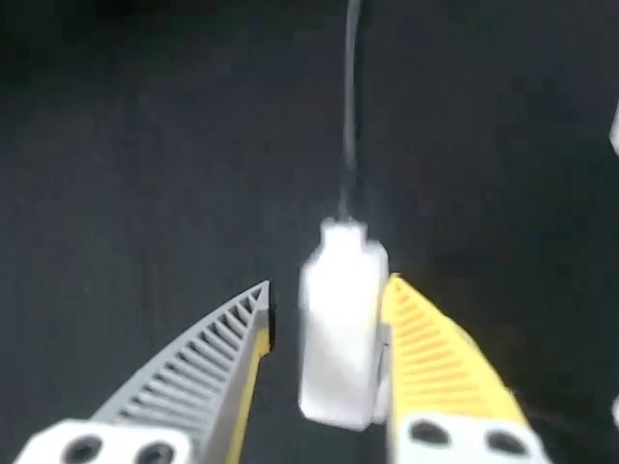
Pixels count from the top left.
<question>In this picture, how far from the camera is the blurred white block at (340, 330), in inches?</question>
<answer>4.3</answer>
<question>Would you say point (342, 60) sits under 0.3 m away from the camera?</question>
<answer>Yep</answer>
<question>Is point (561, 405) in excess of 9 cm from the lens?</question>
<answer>Yep</answer>
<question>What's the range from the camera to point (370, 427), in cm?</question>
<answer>14.1</answer>
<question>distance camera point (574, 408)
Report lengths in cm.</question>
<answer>12.7</answer>
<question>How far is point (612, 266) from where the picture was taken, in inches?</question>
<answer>5.4</answer>
